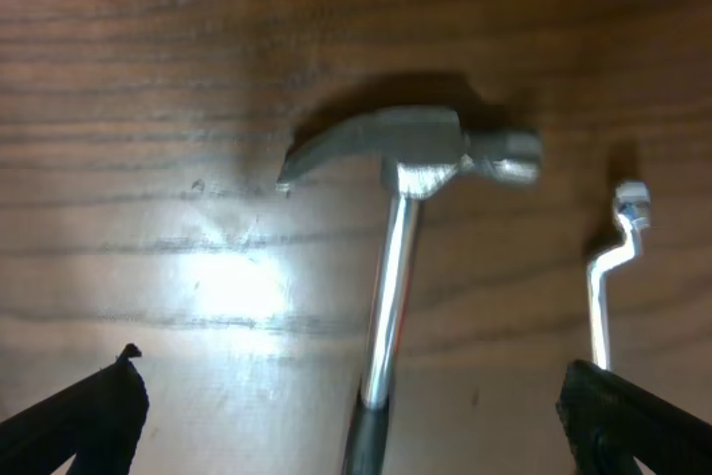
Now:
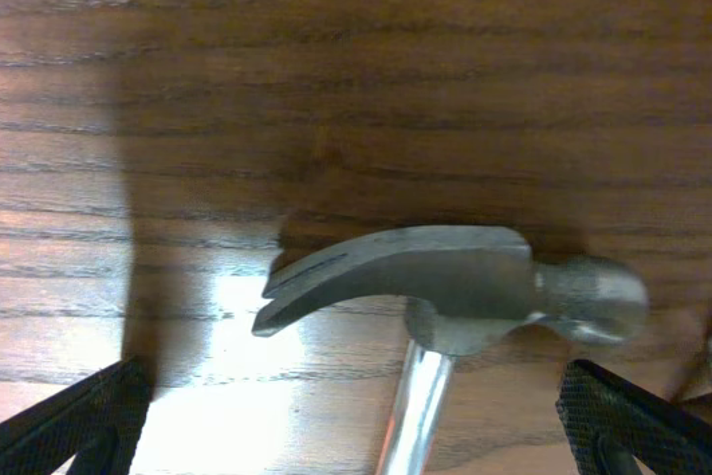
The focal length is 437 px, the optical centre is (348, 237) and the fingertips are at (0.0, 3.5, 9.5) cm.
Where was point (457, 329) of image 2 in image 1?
[413, 175]
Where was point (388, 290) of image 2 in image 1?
[363, 150]
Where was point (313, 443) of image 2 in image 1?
[326, 292]
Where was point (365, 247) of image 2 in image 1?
[348, 125]
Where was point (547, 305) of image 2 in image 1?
[473, 152]
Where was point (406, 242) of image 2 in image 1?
[375, 118]
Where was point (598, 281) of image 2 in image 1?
[508, 137]
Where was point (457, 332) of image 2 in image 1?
[414, 177]
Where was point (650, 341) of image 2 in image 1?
[569, 194]
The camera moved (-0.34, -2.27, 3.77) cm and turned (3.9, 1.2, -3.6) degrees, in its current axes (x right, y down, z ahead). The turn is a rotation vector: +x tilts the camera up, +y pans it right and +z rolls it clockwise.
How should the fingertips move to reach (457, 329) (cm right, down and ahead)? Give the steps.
Match in image 1: (413, 175)
Lens distortion: small
Without the rotation = (413, 175) rotated by (-3.9, -1.2, 3.6) degrees = (406, 209)
Parallax in y = 209 - 329 = -120 px
Pixels from centre = 209 - 237 = -28 px
Depth = (focal length * move down - pixels from centre * move ahead) / parallax = (437 * (-2.27) - (-28) * 3.77) / (-120) = (-991.99 - (-105.56)) / (-120) = -886.43 / (-120) = 7.4 cm
Right of the camera = (x - centre x) * depth / focal length = (457 - 348) * 7.4 / 437 = 1.8 cm
Down from the camera = (y - centre y) * depth / focal length = (329 - 237) * 7.4 / 437 = 1.6 cm
Offset = (right, down, depth) - fingertips = (1.8, 1.6, 7.4) - (0.0, 3.5, 9.5) = (1.8, -1.9, -2.1) cm
Is that point where the fingertips would close? no
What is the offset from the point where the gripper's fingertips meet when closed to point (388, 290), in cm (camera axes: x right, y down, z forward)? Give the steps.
Match in image 1: (363, 150)
Lens distortion: small
Without the rotation = (363, 150) rotated by (-3.9, -1.2, 3.6) degrees = (358, 181)
Parallax in y = 181 - 290 = -109 px
Pixels from centre = 181 - 237 = -56 px
Depth = (focal length * move down - pixels from centre * move ahead) / parallax = (437 * (-2.27) - (-56) * 3.77) / (-109) = (-991.99 - (-211.12)) / (-109) = -780.87 / (-109) = 7.2 cm
Right of the camera = (x - centre x) * depth / focal length = (388 - 348) * 7.2 / 437 = 0.7 cm
Down from the camera = (y - centre y) * depth / focal length = (290 - 237) * 7.2 / 437 = 0.9 cm
Offset = (right, down, depth) - fingertips = (0.7, 0.9, 7.2) - (0.0, 3.5, 9.5) = (0.7, -2.6, -2.3) cm
Is that point where the fingertips would close? no
